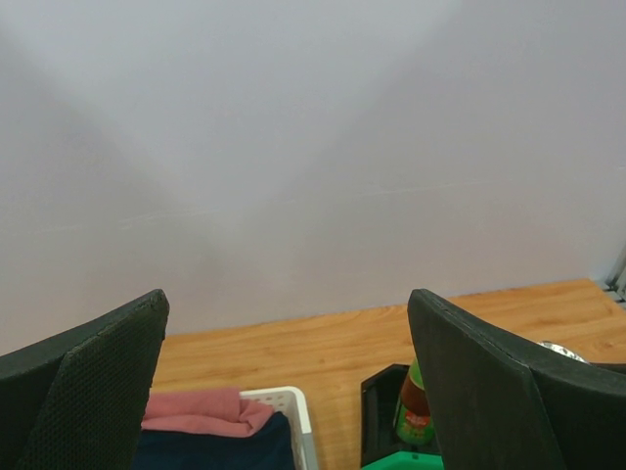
So how much further back is the surface at (480, 274) than the surface at (245, 29), then?
A) 508 millimeters
B) 306 millimeters
-> B) 306 millimeters
So how much further back is the surface at (326, 183) than the surface at (96, 60), then?
A) 150 millimeters
B) 83 millimeters
-> A) 150 millimeters
So how much further back is the surface at (374, 385) than the surface at (474, 340), then?
A) 1255 millimeters
B) 300 millimeters
C) 484 millimeters
D) 779 millimeters
-> C) 484 millimeters
